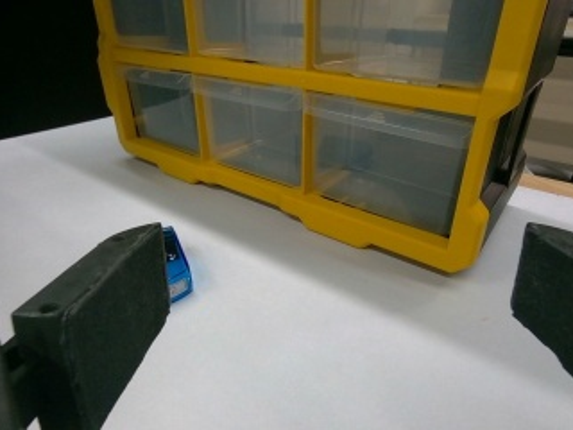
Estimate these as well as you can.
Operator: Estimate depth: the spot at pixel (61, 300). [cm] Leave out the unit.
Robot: 6.4
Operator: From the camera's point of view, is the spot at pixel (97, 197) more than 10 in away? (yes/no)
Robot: yes
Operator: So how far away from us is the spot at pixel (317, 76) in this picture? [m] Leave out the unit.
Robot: 0.261
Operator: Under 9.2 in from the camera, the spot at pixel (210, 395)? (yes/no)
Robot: yes
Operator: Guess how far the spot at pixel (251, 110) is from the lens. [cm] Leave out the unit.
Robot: 32.3
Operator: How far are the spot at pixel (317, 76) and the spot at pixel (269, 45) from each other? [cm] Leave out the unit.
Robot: 5.5
